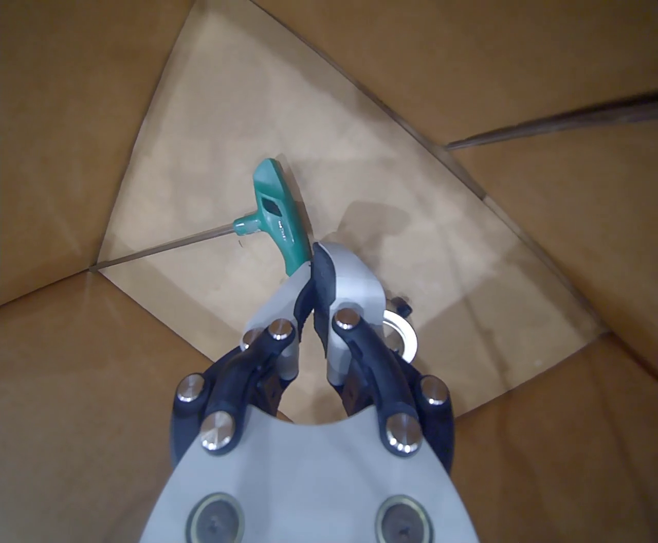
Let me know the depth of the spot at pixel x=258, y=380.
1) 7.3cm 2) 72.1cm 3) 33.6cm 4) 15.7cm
1
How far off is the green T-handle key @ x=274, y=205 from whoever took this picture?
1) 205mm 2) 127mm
2
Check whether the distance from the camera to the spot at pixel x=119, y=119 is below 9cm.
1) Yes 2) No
2
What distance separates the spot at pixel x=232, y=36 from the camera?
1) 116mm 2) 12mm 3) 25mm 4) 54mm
1
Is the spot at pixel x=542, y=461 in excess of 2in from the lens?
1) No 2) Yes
2
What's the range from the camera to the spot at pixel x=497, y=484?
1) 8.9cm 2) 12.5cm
2
